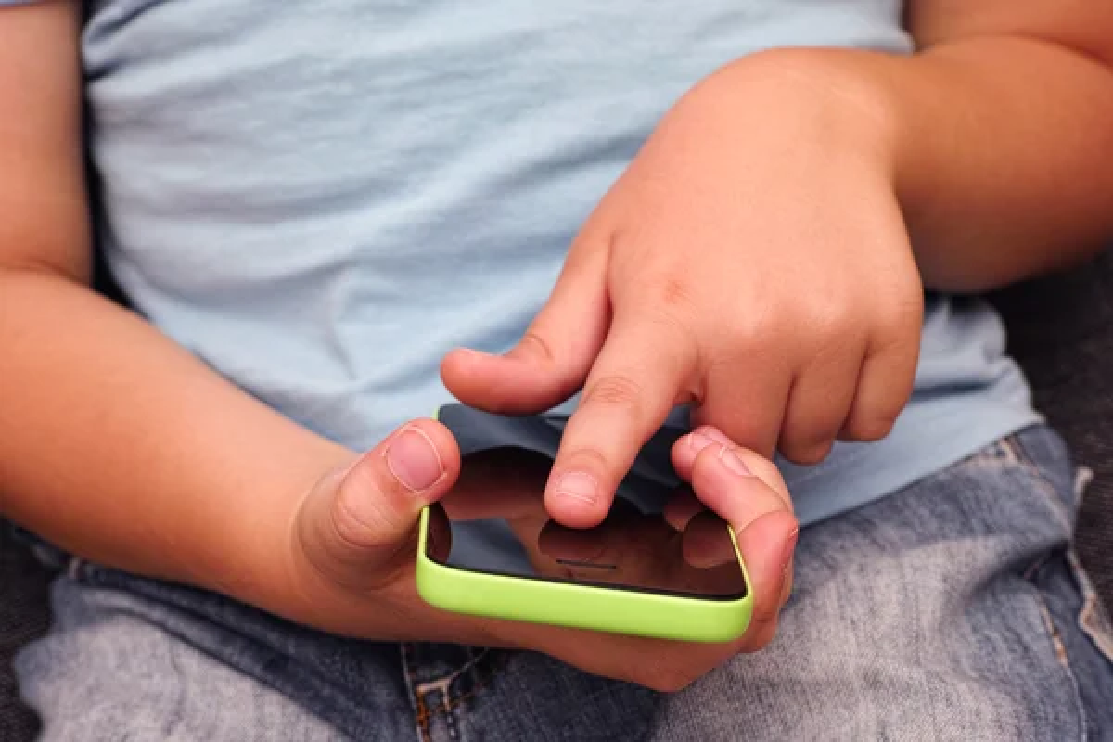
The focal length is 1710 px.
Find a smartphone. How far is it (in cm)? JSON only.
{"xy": [564, 564], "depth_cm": 31.2}
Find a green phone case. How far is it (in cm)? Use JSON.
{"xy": [579, 601], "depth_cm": 28.7}
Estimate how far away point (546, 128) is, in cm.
42.0
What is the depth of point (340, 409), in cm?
41.1
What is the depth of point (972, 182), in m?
0.421
